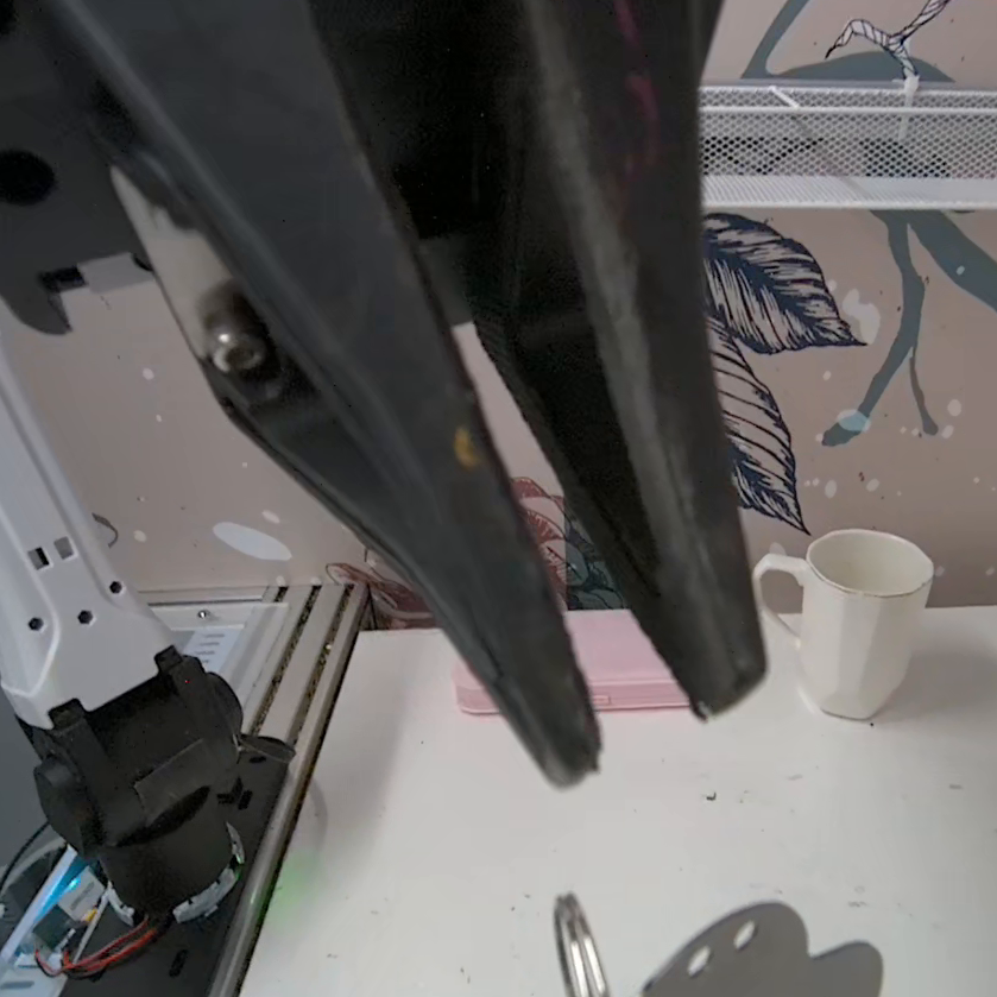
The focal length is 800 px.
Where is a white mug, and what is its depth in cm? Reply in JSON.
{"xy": [840, 625], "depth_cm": 54.3}
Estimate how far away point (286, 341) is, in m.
0.071
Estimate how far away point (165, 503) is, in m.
0.690
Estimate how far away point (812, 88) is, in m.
0.547
